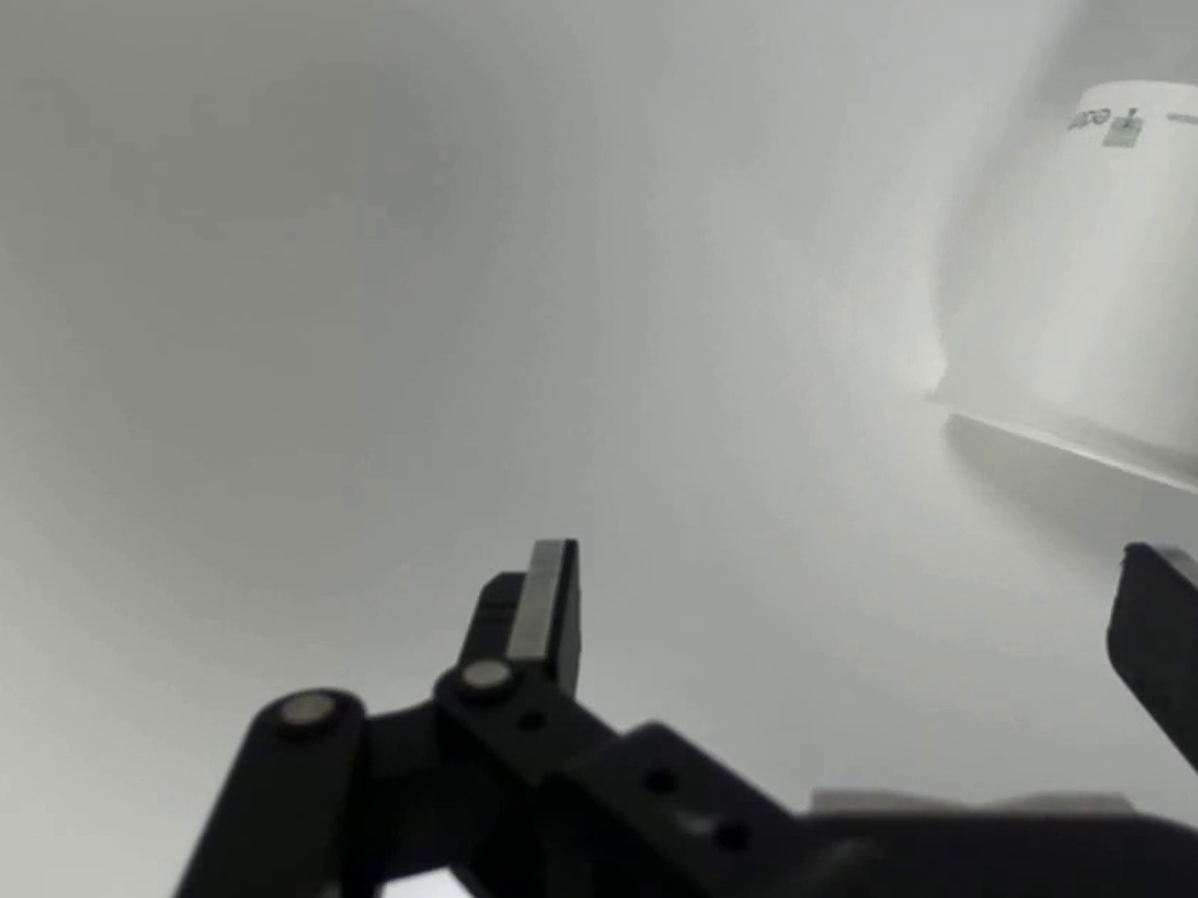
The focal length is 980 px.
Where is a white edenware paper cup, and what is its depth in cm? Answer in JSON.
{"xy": [1099, 344], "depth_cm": 23.1}
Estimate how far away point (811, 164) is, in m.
0.282
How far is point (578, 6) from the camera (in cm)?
27.1
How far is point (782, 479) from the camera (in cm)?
31.3
